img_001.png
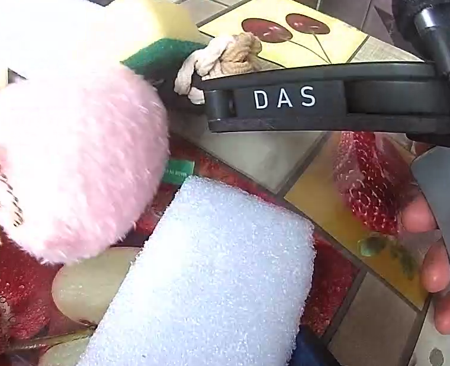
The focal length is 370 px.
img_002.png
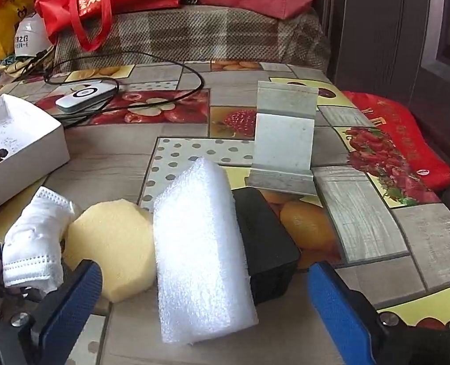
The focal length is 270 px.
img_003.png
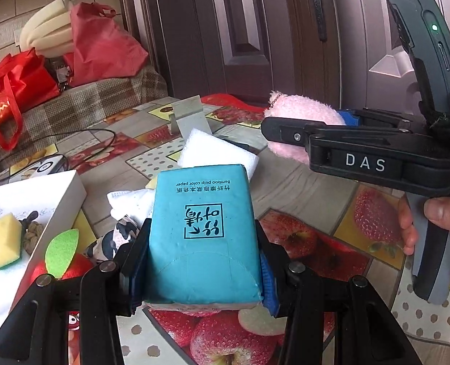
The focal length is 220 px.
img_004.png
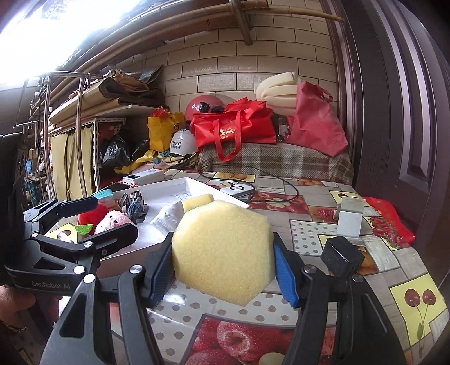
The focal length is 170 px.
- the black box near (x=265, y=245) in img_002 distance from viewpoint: 0.141 metres
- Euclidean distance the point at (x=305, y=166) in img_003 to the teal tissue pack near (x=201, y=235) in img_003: 0.236 metres
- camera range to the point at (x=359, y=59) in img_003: 0.433 metres
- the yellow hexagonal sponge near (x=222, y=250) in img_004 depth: 0.089 metres
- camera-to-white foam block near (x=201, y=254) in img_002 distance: 0.117 metres
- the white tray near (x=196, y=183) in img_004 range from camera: 0.454 metres
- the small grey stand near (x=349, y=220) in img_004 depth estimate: 0.276 metres
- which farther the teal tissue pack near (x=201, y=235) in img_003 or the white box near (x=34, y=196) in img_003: the white box
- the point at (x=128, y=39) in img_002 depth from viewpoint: 0.593 metres
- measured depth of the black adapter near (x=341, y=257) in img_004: 0.184 metres
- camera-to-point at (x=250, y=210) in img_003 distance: 0.103 metres
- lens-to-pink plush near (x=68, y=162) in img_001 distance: 0.093 metres
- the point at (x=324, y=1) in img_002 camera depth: 0.588 metres
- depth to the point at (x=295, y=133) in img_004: 0.700 metres
